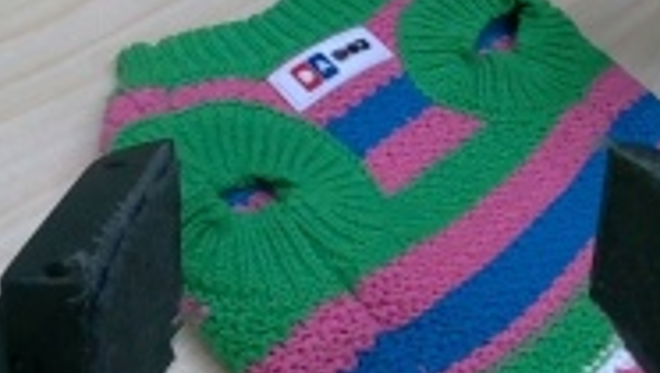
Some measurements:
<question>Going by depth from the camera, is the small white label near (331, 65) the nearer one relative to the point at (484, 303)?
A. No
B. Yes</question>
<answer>A</answer>
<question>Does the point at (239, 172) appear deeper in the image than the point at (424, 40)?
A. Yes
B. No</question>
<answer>B</answer>
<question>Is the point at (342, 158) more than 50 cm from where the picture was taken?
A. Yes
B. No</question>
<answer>B</answer>
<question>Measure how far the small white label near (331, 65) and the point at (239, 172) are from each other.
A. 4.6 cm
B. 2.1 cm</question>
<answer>A</answer>
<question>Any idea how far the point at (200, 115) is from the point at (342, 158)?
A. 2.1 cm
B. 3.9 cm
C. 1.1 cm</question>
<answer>B</answer>
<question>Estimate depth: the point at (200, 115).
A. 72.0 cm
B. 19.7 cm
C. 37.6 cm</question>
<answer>B</answer>
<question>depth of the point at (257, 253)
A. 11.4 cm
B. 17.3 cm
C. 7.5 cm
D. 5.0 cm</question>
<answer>B</answer>
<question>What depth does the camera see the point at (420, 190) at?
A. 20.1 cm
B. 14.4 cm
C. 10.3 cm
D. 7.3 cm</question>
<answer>A</answer>
